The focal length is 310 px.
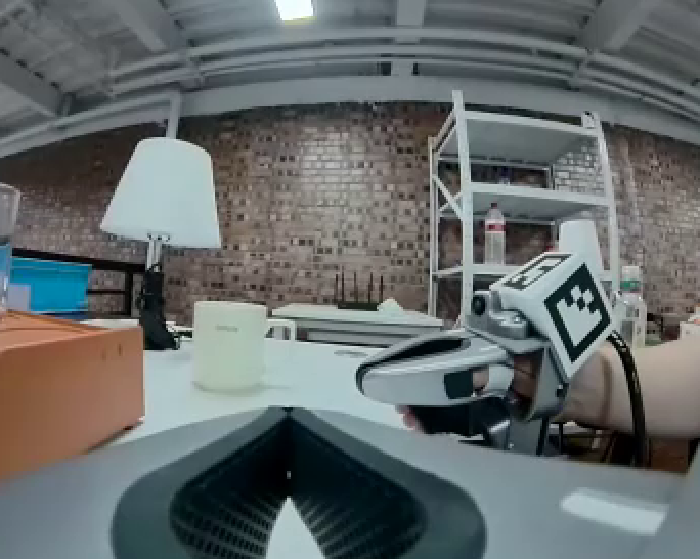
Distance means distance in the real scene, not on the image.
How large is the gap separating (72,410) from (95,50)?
334.5 centimetres

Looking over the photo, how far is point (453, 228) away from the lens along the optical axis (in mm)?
2289

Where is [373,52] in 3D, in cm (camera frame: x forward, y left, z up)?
(196.5, -23.7, 164.8)

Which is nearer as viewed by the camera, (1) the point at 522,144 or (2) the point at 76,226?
(1) the point at 522,144

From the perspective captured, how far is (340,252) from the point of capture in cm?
230.0

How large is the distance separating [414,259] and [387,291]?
30.9 cm

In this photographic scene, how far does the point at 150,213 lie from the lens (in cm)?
40.2

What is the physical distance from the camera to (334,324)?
1.485 meters

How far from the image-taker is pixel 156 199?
1.343 feet

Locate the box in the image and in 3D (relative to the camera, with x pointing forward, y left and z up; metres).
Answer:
(7,377), at (0.094, 0.166, -0.055)

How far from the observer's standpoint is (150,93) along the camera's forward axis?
223.6cm

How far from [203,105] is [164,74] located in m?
0.440

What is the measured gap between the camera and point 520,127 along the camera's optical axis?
1.686 meters

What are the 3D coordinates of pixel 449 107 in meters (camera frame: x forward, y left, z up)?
(2.338, -0.858, 1.379)

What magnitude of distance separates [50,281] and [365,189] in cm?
207.5

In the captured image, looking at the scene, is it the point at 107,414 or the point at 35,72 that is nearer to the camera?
the point at 107,414

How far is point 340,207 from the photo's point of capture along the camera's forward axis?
231.1 centimetres
